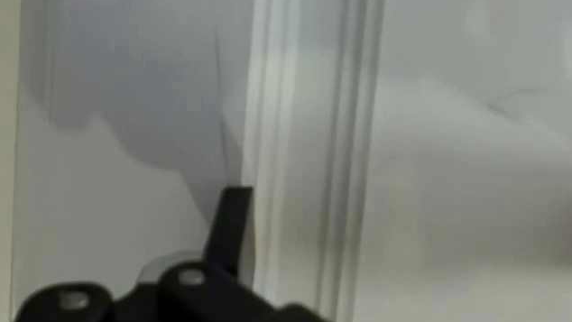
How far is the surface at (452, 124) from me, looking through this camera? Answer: 156 millimetres
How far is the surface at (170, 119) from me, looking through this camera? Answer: 166 millimetres
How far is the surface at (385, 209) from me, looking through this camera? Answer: 162 millimetres
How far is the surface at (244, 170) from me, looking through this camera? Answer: 165 millimetres
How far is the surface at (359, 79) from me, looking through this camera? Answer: 158 millimetres
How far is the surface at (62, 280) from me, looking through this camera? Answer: 177 millimetres
